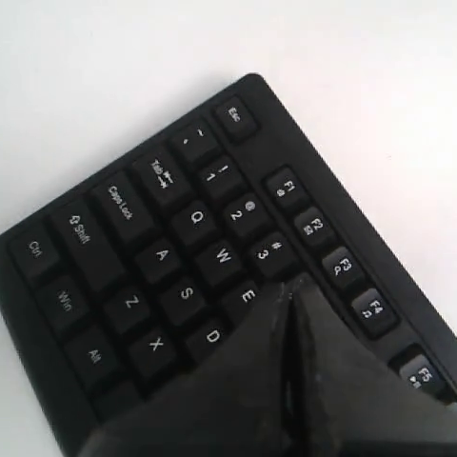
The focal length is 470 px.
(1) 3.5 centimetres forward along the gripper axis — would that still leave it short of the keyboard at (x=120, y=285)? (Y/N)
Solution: Y.
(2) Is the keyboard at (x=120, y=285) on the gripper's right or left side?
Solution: Left.
